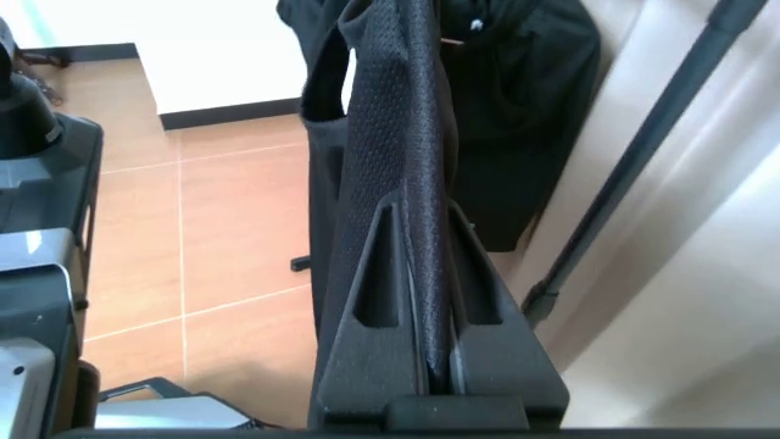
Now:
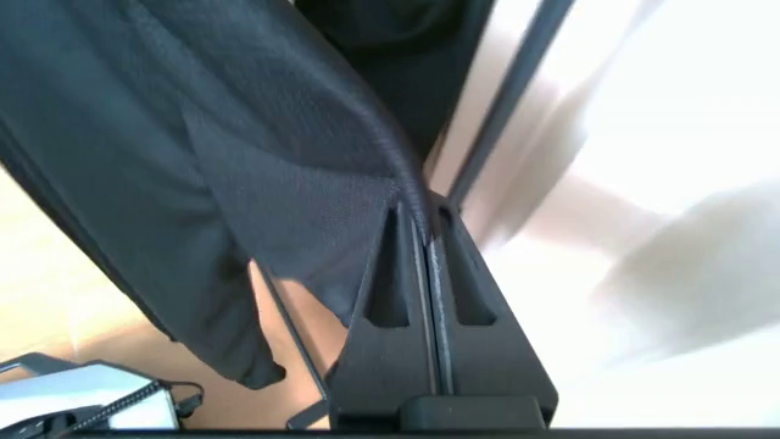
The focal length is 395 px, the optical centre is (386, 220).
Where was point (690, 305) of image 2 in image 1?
out of view
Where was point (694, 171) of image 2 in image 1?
out of view
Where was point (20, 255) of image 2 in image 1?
[157, 290]
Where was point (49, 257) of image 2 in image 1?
[178, 295]
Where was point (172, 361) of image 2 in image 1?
[265, 404]
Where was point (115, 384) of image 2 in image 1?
[216, 418]
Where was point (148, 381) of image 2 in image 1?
[246, 419]
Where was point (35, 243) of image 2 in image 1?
[170, 281]
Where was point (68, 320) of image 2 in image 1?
[185, 351]
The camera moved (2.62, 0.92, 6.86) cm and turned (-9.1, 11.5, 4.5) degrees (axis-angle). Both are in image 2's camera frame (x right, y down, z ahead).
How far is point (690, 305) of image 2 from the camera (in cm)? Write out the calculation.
In image 1: out of view, so can't triangulate
Depth by eye ≈ 38.6 cm
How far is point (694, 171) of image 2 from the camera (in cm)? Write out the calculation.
In image 1: out of view, so can't triangulate
Depth by eye ≈ 33.4 cm
